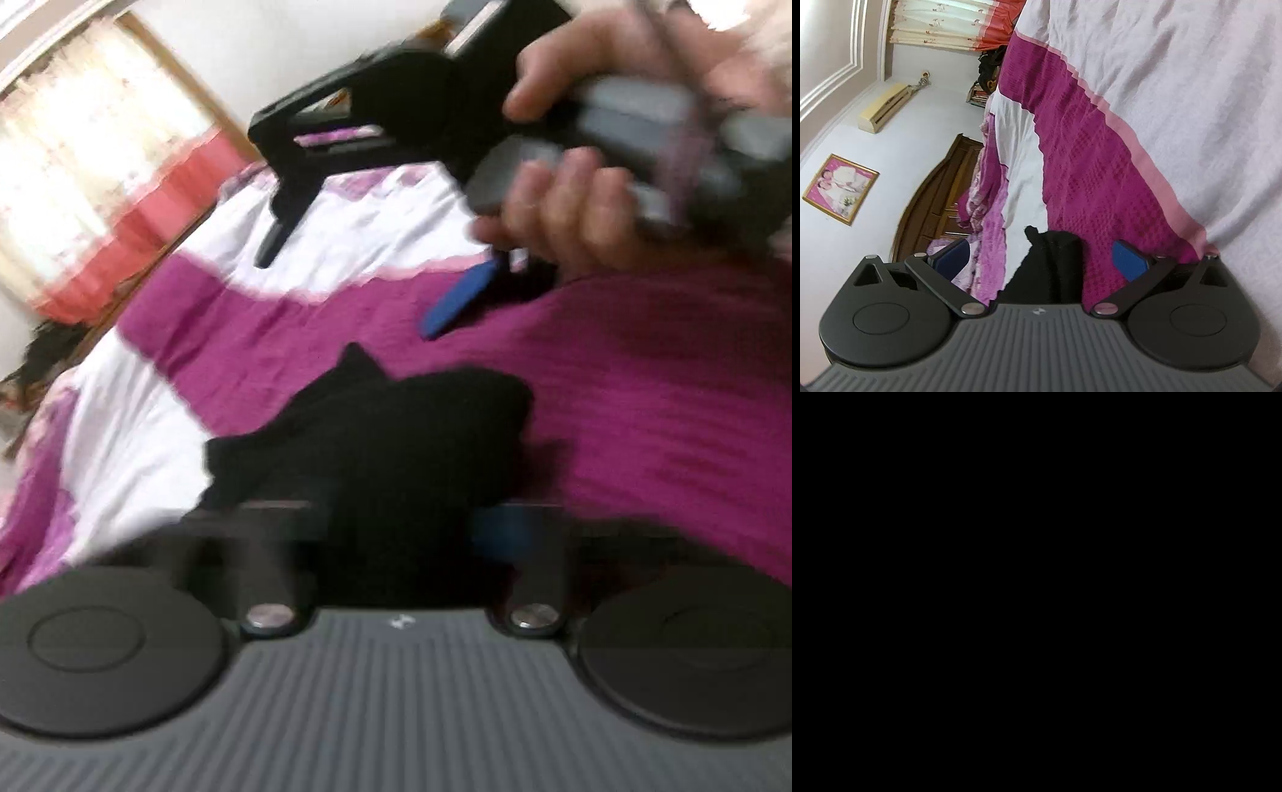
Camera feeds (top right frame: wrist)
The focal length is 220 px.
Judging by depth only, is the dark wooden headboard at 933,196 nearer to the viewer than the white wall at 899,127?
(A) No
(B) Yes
B

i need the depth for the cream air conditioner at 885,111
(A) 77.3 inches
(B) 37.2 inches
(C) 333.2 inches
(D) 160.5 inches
A

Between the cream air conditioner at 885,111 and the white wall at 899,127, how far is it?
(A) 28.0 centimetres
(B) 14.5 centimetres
A

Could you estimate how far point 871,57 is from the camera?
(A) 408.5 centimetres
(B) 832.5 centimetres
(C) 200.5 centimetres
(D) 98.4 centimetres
C

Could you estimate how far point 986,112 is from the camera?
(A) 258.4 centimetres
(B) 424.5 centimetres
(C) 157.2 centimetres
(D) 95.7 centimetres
D

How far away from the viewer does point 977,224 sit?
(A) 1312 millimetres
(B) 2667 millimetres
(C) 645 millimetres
A

